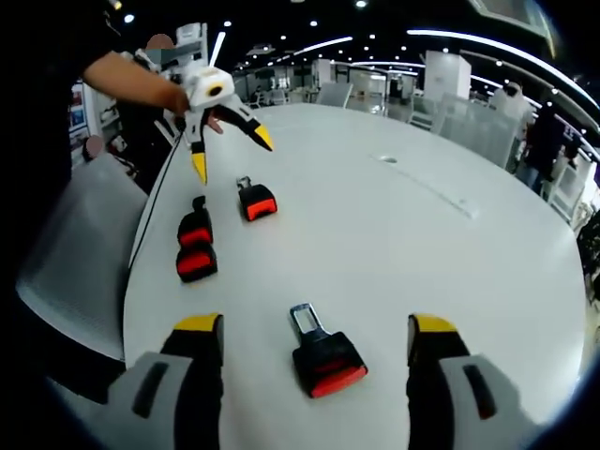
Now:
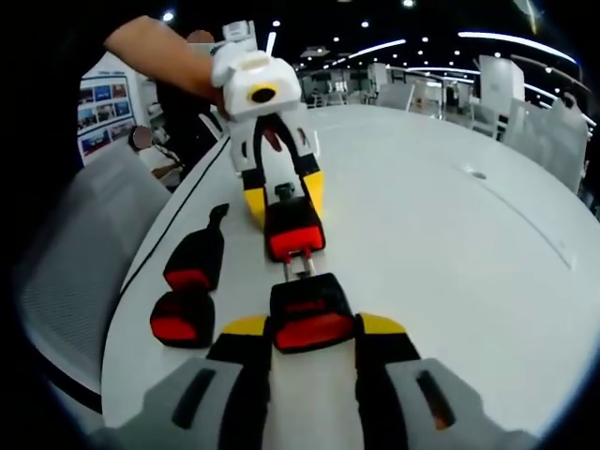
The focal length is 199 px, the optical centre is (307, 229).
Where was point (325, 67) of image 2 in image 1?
[270, 64]
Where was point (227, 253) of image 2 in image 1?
[214, 224]
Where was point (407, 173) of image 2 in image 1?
[331, 164]
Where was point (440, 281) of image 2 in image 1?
[347, 222]
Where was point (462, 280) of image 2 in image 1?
[363, 221]
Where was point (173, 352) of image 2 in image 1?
[190, 287]
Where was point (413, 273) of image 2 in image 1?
[329, 219]
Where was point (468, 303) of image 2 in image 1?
[366, 232]
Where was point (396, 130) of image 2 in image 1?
[329, 129]
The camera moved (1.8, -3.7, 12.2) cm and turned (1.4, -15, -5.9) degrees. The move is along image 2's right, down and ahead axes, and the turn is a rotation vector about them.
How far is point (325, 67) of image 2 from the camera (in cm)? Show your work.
In image 1: (270, 64)
Lens distortion: too large to triangulate
Depth by eye ~ 477.9 cm
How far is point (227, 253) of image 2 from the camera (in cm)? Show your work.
In image 1: (214, 224)
Lens distortion: too large to triangulate
Depth by eye ~ 19.6 cm
